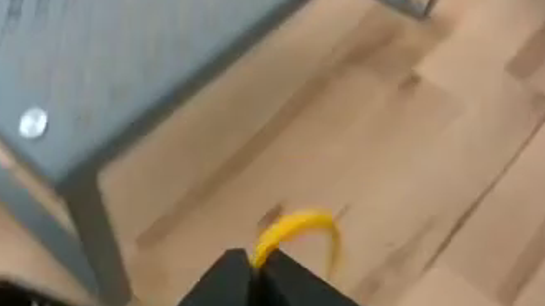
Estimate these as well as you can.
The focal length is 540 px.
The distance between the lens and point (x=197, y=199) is 0.317 metres.
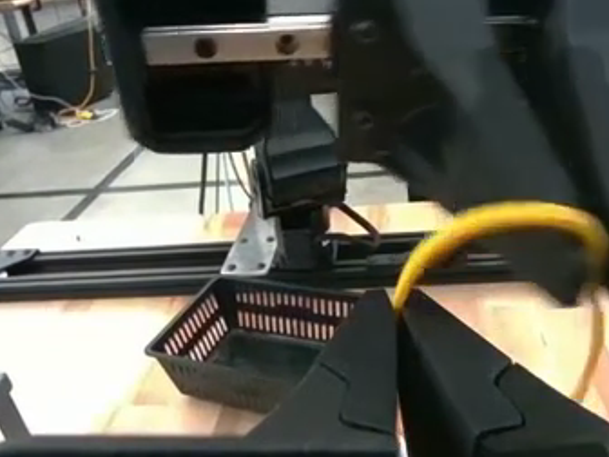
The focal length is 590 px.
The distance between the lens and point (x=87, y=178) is 3.177 metres.
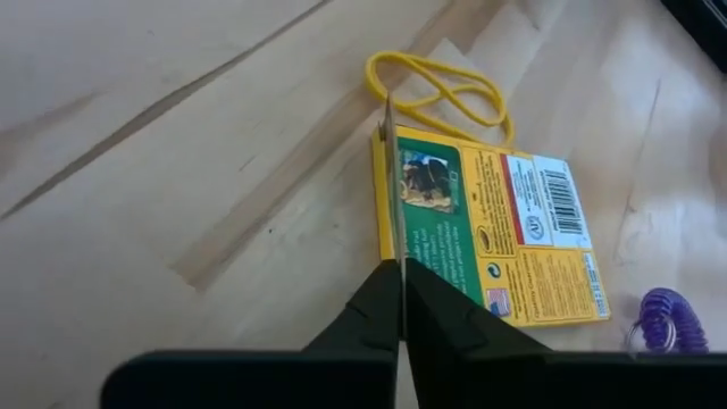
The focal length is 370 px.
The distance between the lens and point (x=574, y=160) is 0.189 metres.
